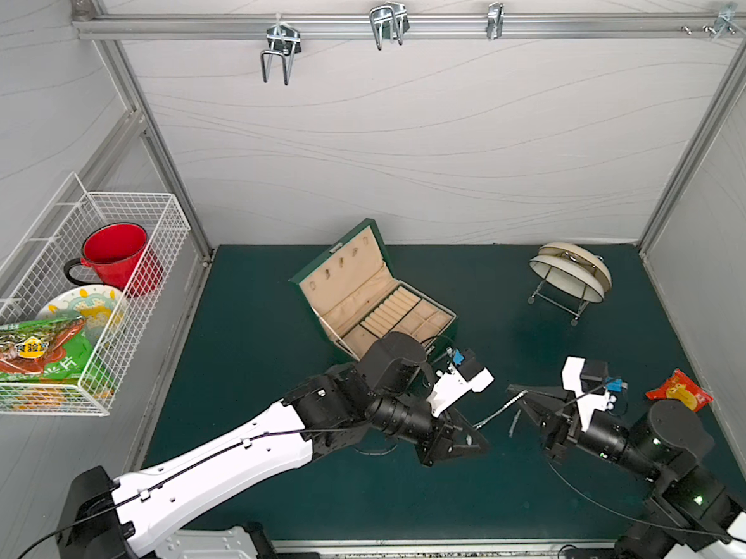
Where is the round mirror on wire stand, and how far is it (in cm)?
(574, 277), 94.2 cm
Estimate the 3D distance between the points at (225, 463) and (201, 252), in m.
0.908
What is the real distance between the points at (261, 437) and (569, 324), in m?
0.798
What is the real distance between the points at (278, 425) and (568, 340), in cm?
78.1
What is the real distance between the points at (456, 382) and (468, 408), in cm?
5.4
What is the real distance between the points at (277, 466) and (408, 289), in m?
0.631
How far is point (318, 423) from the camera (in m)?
0.502
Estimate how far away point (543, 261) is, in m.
0.985
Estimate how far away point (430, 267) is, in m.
1.082
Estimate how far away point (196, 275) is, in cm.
123.9
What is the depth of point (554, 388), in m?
0.621
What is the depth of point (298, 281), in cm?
90.1
